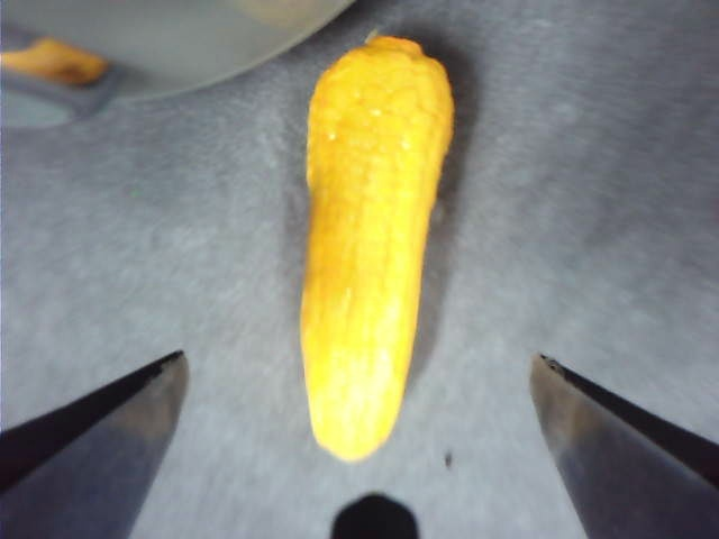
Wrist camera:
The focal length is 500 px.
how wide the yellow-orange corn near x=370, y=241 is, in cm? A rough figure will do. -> Around 4 cm
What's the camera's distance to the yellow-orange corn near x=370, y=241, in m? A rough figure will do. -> Around 0.15 m
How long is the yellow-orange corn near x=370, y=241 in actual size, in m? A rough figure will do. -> Around 0.13 m
